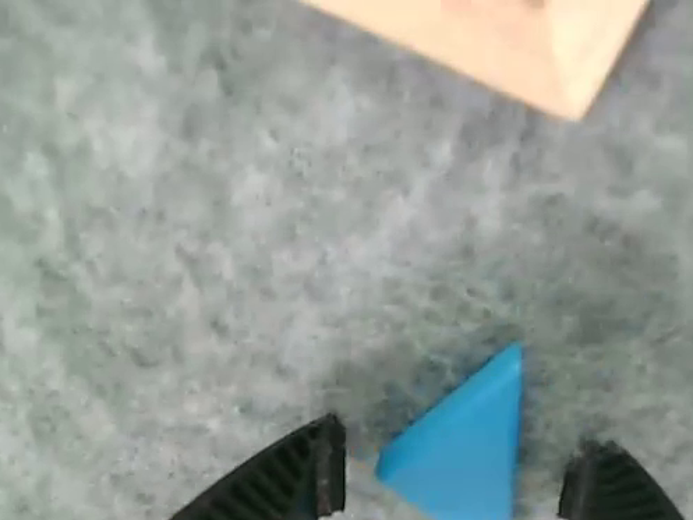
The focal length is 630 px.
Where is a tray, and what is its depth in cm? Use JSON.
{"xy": [541, 55], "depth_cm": 8.5}
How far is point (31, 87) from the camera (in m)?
0.10
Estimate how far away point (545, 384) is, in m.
0.12
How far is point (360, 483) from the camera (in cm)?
13.3
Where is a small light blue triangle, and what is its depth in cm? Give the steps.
Pixel: (465, 453)
Opposite edges: (380, 450), (518, 458)
Size in pixels = √((518 - 380)² + (458 - 450)²) = 138 px
True size ≈ 2.7 cm
Depth = focal length × true size / size in pixels = 630 × 2.7 / 138 = 12.3 cm
